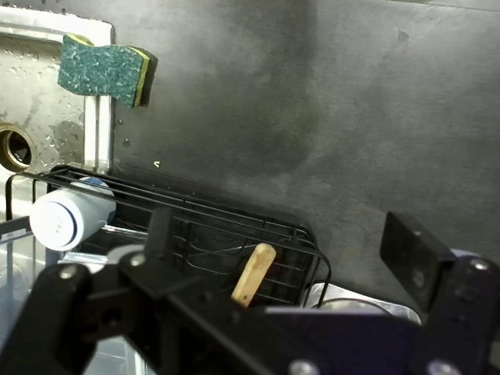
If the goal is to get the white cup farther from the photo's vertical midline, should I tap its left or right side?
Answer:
right
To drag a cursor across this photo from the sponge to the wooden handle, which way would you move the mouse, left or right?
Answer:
right
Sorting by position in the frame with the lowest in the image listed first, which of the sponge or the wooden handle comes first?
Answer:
the wooden handle
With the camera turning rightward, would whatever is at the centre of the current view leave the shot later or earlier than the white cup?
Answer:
later
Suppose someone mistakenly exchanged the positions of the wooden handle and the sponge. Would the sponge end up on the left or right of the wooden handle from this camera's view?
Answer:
right
